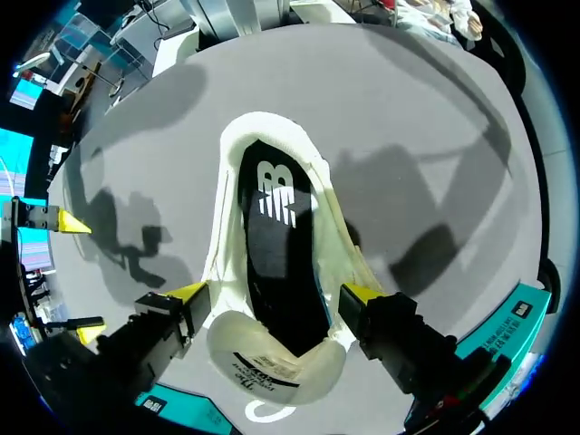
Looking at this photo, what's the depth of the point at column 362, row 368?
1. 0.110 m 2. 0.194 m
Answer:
2. 0.194 m
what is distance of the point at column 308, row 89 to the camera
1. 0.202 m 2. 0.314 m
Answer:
1. 0.202 m
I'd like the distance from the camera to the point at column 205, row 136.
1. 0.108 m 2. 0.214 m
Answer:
2. 0.214 m
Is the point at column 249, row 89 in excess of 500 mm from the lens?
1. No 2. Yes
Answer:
1. No
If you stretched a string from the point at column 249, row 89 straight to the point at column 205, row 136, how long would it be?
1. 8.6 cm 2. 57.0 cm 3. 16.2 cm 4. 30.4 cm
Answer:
1. 8.6 cm
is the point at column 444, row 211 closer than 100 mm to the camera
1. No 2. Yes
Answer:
1. No
